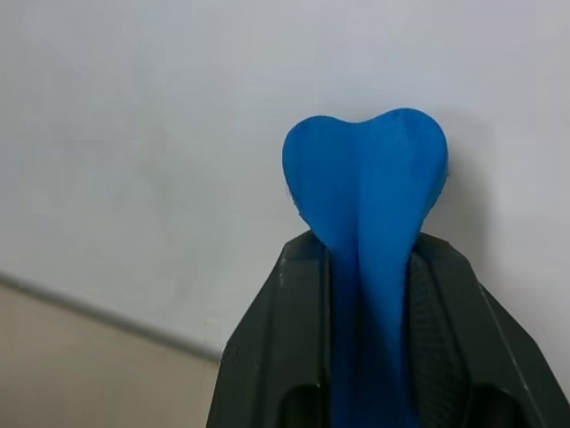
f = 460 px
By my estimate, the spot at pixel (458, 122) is 104mm from the camera.
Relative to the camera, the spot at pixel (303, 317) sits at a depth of 67mm.
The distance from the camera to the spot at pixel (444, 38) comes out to 96mm.
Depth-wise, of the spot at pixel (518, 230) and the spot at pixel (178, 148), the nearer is the spot at pixel (518, 230).
